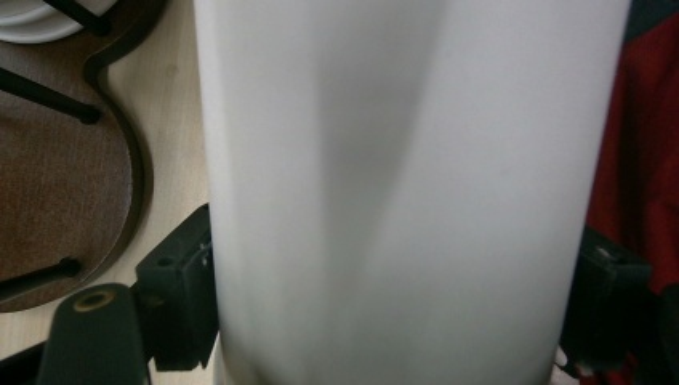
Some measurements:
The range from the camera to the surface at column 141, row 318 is 6 centimetres.
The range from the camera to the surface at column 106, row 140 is 15 centimetres.
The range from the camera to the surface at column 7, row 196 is 14 centimetres.
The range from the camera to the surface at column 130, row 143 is 15 centimetres.
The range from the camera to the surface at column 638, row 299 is 6 centimetres.
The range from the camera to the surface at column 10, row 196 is 14 centimetres.
